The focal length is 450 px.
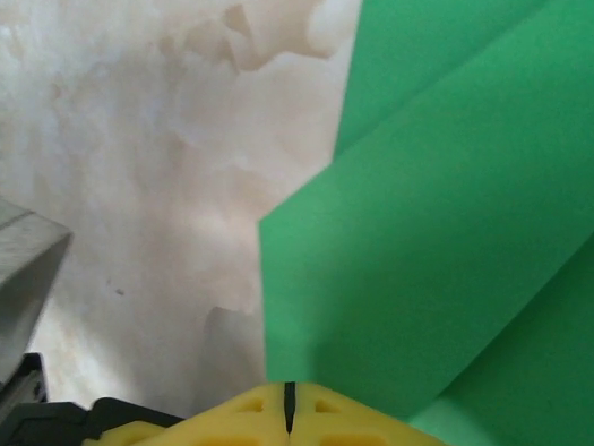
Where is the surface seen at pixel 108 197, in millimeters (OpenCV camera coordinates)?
(-83, -11, 194)

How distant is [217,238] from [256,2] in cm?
7.3

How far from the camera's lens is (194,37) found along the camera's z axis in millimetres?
151

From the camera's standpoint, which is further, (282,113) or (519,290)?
(282,113)

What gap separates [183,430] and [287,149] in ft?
0.262

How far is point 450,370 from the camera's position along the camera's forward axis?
0.093m

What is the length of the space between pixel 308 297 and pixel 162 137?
8.7cm

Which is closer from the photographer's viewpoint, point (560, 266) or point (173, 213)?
point (560, 266)

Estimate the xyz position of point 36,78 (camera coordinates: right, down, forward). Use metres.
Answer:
(-0.141, -0.078, 0.239)

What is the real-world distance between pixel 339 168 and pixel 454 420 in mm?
63

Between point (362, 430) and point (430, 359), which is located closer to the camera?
point (362, 430)

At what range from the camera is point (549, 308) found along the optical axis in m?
0.081

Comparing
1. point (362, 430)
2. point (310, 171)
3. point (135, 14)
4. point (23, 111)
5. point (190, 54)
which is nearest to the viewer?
point (362, 430)

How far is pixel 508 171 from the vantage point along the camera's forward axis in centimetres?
8.4

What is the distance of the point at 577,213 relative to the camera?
77 mm

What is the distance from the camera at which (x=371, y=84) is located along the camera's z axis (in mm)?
109

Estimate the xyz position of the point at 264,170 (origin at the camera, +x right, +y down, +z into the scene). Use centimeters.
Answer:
(-1.0, -1.6, 13.3)

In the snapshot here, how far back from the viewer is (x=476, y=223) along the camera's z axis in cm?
8.9

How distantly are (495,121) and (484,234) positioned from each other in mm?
22

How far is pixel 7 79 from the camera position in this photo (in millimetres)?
268

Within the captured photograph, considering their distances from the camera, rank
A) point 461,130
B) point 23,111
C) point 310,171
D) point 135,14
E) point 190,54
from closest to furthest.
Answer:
1. point 461,130
2. point 310,171
3. point 190,54
4. point 135,14
5. point 23,111

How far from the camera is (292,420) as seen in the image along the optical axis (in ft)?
0.238
